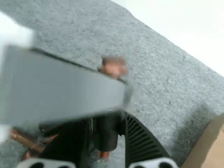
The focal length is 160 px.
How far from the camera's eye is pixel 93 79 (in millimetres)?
71

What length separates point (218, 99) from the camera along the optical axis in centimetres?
32.5

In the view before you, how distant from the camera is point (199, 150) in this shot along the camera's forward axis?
0.645 feet

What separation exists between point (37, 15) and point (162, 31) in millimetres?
316

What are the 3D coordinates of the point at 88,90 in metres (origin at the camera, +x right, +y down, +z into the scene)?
(-0.012, 0.003, 0.067)

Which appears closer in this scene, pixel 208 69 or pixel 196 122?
pixel 196 122

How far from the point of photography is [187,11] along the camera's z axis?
1.266ft

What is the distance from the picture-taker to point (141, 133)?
98 millimetres

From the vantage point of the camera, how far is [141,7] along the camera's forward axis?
1.483ft

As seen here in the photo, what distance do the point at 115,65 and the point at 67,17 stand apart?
12.37 inches

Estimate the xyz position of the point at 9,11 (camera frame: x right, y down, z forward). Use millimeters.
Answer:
(-210, -143, 308)

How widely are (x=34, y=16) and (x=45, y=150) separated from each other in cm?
32.5

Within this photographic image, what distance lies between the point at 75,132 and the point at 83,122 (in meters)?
0.01

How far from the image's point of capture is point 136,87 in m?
0.27

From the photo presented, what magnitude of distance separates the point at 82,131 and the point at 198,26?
1.311 feet

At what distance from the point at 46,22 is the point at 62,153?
312 millimetres

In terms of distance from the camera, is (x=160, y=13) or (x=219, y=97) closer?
(x=219, y=97)

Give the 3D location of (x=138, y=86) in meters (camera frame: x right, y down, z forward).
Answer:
(0.039, 0.004, 0.279)

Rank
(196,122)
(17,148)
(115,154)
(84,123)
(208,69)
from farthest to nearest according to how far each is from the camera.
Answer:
(208,69)
(196,122)
(115,154)
(17,148)
(84,123)

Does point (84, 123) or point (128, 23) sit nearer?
point (84, 123)

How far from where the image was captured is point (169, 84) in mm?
309

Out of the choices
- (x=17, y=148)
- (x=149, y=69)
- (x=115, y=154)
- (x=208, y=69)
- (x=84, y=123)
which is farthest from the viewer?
(x=208, y=69)

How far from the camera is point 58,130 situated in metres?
0.18
